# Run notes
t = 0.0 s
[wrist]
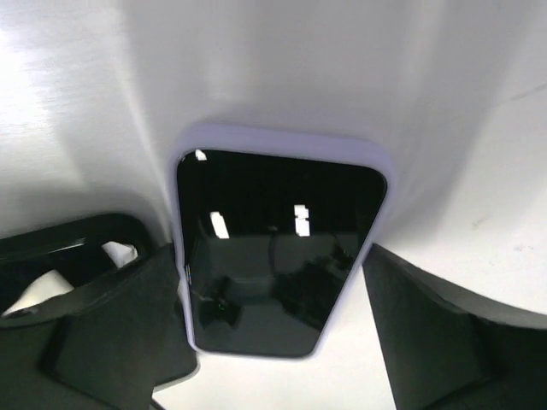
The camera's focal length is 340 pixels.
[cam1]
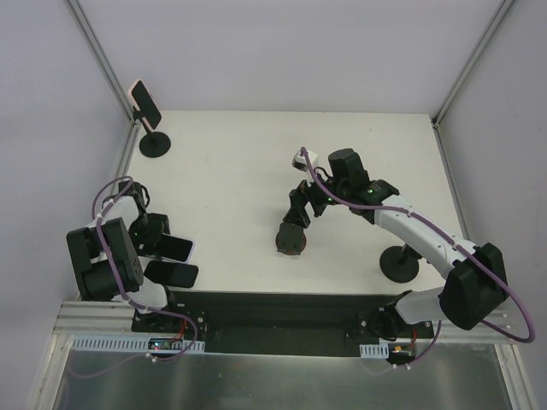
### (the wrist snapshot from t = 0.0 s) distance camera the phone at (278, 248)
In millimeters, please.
Approximately 127mm.

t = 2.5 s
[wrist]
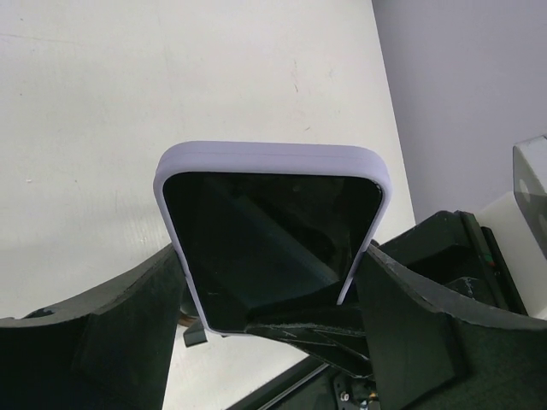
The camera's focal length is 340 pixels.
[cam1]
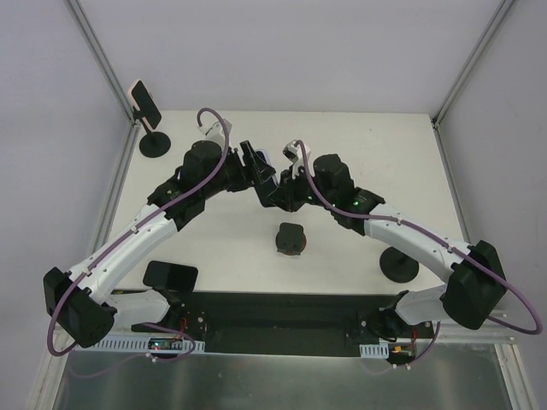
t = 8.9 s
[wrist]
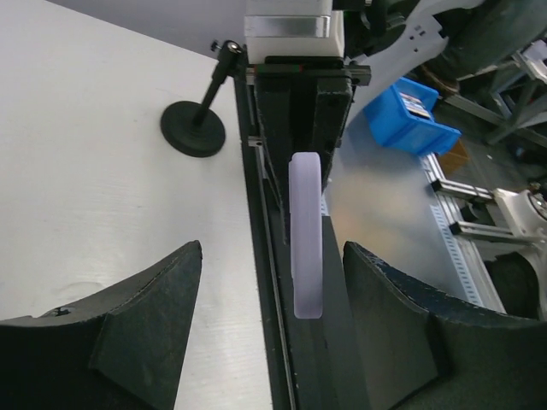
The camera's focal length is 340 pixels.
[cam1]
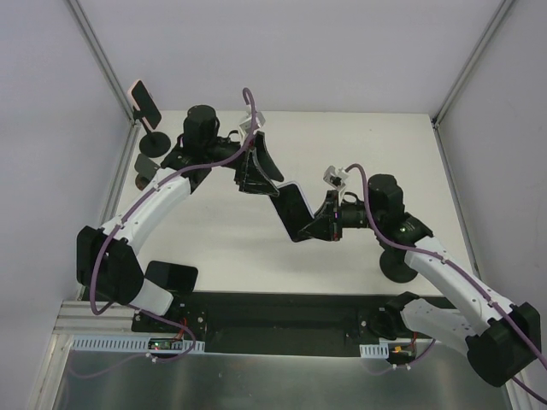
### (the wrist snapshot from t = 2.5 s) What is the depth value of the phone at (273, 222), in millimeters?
Approximately 118mm.

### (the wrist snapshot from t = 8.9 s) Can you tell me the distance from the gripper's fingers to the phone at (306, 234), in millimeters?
Approximately 19mm.

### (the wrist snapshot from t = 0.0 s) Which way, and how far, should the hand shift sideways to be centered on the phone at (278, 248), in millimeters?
Right 3mm.

